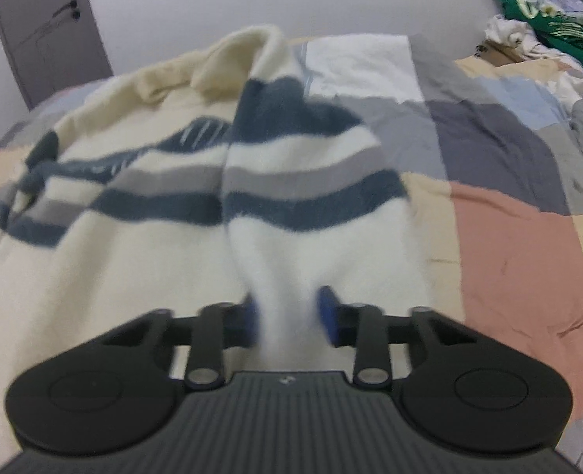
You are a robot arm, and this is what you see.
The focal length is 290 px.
distance between the patchwork bed cover at pixel (519, 224) and the surface at (504, 183)	0.059 m
spatial distance the surface at (177, 54) to the surface at (101, 375)	1.329 m
measured distance the surface at (85, 201) to the surface at (471, 266)	0.383 m
farther of the surface at (471, 266) and the surface at (101, 375)	the surface at (471, 266)
distance camera to the surface at (123, 24)	0.879 m
the patchwork bed cover at pixel (519, 224) camera distance	0.226 m
